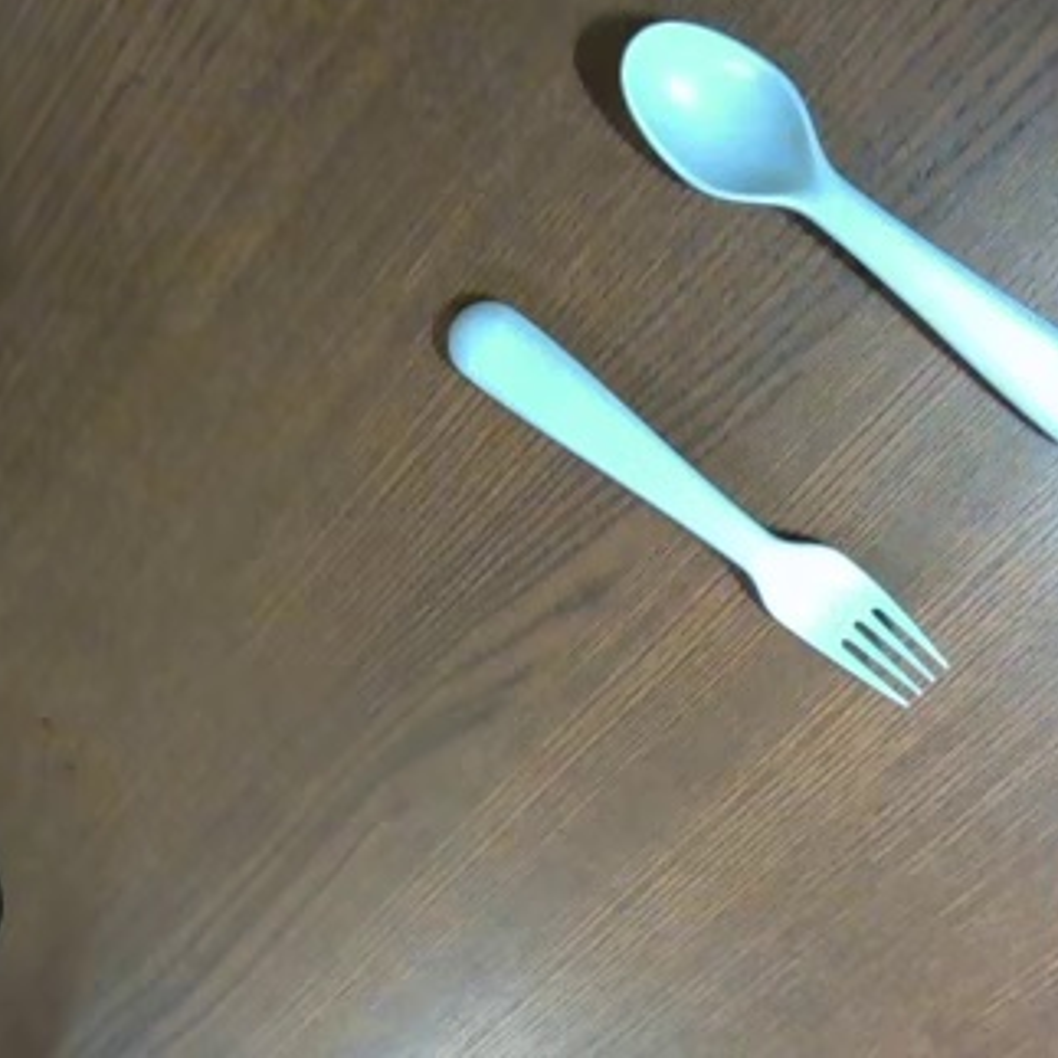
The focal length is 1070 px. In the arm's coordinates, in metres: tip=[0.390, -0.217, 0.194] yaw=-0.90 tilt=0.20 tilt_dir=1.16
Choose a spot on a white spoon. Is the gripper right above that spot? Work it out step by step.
White spoon: at (715, 103)
Spot straight below the gripper: (579, 417)
Offset right in the picture ≈ 0.031 m
Offset up in the picture ≈ 0.079 m
Picture right, in the arm's axes = (cos(yaw), sin(yaw)) = (cos(-0.90), sin(-0.90)) = (0.622, -0.783)
Picture up, in the arm's axes = (-sin(yaw), cos(yaw)) = (0.783, 0.622)
Move = offset right × picture right + offset up × picture up = 0.031 × (0.622, -0.783) + 0.079 × (0.783, 0.622) = (0.081, 0.025) m
Goal = tip + move = (0.390, -0.217) + (0.081, 0.025) = (0.471, -0.192) m
Length of the move = √(0.081² + 0.025²) = 0.085 m
Lined up (within 0.02 m)? 0.085 ≥ 0.02, so no
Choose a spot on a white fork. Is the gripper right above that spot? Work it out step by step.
White fork: at (817, 587)
Spot straight below the gripper: (579, 417)
Offset right in the picture ≈ 0.067 m
Offset up in the picture ≈ -0.046 m
Picture right, in the arm's axes = (cos(yaw), sin(yaw)) = (cos(-0.90), sin(-0.90)) = (0.622, -0.783)
Picture up, in the arm's axes = (-sin(yaw), cos(yaw)) = (0.783, 0.622)
Move = offset right × picture right + offset up × picture up = 0.067 × (0.622, -0.783) + (-0.046) × (0.783, 0.622) = (0.006, -0.081) m
Goal = tip + move = (0.390, -0.217) + (0.006, -0.081) = (0.396, -0.298) m
Length of the move = √(0.006² + (-0.081)²) = 0.081 m
Lined up (within 0.02 m)? 0.081 ≥ 0.02, so no
